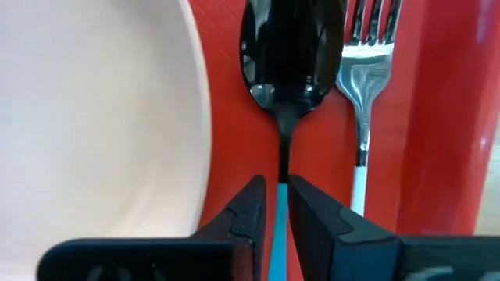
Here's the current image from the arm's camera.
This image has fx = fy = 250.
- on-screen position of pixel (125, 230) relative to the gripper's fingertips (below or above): below
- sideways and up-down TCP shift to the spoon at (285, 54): 0.002 m to the right; 0.053 m up
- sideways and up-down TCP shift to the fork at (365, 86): 0.038 m to the right; 0.039 m up
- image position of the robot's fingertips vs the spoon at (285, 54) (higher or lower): lower
